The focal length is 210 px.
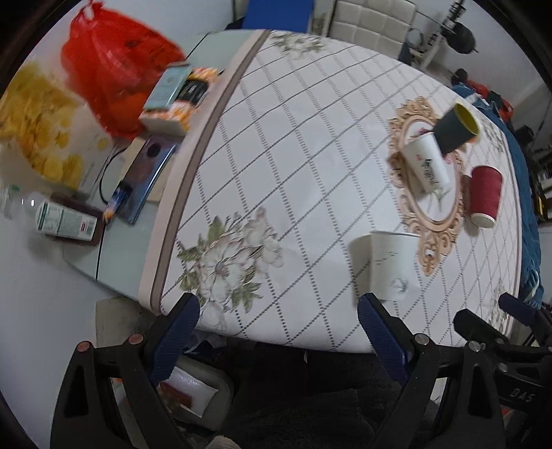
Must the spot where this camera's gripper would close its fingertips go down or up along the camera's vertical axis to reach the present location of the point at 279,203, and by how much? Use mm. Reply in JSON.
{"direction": "up", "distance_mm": 78}

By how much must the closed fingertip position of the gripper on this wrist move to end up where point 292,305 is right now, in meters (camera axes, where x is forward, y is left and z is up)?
(0.148, -0.020, -0.063)

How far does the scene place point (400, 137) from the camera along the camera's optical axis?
1.047 ft

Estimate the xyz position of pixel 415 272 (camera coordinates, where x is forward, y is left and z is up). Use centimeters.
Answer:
(28.6, -22.3, -6.1)

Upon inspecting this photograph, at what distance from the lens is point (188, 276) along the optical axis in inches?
11.14

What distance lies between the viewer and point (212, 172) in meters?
0.305

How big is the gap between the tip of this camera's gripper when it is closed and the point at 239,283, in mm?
164

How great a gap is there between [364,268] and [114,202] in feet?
1.364

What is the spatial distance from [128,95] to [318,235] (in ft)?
1.366

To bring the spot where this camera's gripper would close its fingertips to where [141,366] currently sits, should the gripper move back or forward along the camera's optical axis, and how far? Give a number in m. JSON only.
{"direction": "back", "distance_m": 0.078}

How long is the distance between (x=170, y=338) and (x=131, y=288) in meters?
0.285

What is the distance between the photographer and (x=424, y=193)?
304mm

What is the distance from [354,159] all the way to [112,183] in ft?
1.444

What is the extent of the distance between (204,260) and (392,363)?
0.876 feet

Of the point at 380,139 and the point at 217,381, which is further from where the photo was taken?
the point at 217,381

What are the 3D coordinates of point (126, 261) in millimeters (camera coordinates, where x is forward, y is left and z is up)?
(288, 252, -45)

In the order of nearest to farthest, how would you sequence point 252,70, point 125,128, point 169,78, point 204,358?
point 169,78
point 125,128
point 252,70
point 204,358

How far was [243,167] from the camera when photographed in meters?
0.306

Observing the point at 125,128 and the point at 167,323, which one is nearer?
the point at 167,323

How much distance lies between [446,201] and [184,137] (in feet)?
1.601

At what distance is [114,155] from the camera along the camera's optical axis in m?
0.314

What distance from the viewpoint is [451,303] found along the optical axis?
0.910ft

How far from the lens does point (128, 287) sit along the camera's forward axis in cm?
28.2

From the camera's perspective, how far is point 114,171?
0.310 metres

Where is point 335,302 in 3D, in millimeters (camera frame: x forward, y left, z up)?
(280, -82, -96)

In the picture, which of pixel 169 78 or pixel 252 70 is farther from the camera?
pixel 252 70

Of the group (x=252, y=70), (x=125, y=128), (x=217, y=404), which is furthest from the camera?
(x=217, y=404)
